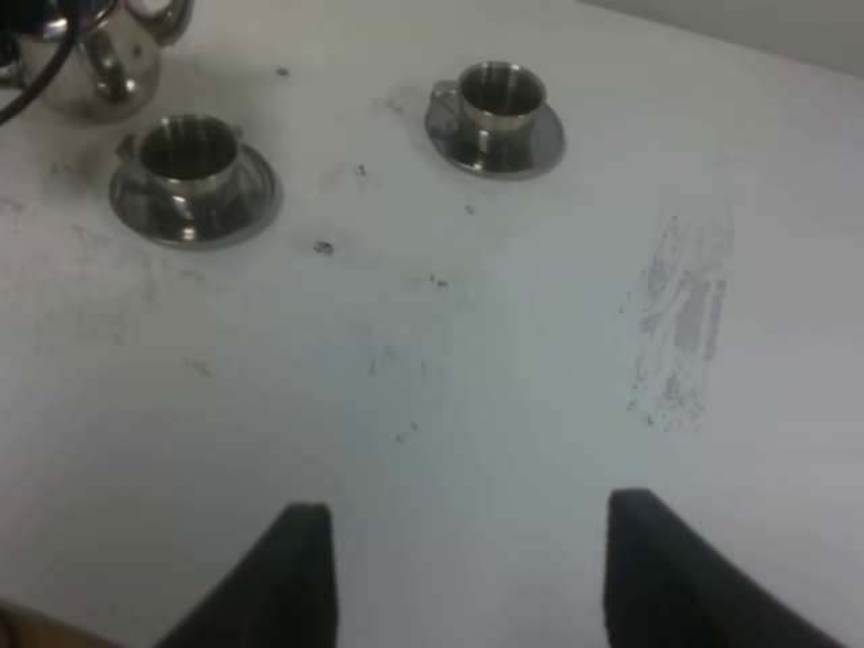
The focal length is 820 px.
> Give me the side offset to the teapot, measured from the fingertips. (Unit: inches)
6.8 inches left.
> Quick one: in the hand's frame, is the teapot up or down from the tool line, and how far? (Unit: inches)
0.8 inches up.
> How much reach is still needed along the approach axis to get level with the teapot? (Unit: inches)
15.1 inches.
